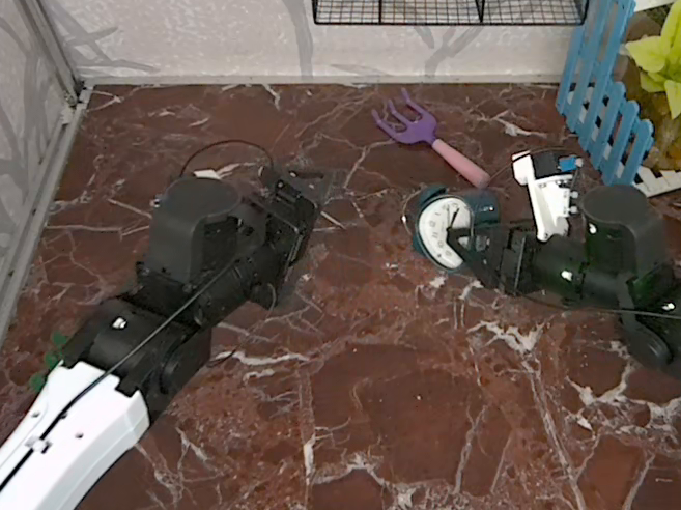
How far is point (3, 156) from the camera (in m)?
1.089
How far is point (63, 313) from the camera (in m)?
0.978
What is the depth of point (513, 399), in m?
0.905
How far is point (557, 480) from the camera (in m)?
0.843
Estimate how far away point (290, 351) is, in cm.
94.1
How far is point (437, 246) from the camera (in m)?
0.834
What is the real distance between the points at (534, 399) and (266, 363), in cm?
32.5
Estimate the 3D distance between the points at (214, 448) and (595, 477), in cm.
42.9
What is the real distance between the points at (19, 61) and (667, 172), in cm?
96.6
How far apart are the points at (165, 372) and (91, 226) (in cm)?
59.0
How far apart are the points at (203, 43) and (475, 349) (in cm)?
64.4
